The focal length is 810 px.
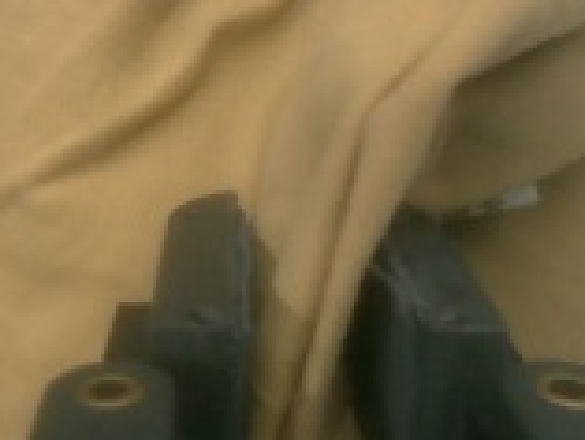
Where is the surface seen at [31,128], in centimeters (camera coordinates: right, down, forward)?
(-3.2, -1.1, 9.6)

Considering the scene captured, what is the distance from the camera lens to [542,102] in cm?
9.9

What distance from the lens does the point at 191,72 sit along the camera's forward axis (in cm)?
9.6

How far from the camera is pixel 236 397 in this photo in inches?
2.76

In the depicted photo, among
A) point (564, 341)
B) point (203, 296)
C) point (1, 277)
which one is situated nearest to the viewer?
point (203, 296)

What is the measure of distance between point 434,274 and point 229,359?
24 millimetres

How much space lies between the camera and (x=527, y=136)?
0.101 metres

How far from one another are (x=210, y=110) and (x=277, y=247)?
21 millimetres

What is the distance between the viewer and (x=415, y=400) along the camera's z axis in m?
0.073

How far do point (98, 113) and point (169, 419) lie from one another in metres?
0.046

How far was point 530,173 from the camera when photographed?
0.104 metres

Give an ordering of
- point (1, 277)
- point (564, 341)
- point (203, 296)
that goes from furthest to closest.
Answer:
point (564, 341), point (1, 277), point (203, 296)

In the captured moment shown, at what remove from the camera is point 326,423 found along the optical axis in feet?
0.275

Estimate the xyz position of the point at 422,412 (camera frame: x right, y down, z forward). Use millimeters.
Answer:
(11, 17, 73)

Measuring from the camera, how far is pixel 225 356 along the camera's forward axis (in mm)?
69

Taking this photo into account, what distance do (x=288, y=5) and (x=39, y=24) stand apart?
0.031m

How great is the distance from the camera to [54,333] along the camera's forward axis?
94mm

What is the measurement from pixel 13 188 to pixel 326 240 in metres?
0.040

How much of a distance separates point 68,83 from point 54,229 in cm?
1.8

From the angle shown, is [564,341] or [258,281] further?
[564,341]

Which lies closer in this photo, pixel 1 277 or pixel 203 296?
pixel 203 296

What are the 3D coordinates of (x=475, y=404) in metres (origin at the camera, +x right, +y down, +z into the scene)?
(0.015, 0.016, 0.071)
